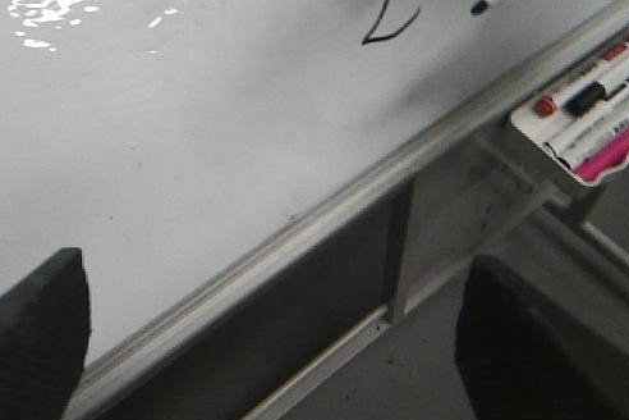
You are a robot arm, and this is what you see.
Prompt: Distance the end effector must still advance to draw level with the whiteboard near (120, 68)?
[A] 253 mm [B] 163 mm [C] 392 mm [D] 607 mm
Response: [B]

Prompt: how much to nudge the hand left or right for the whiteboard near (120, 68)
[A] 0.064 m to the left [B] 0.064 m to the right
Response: [A]

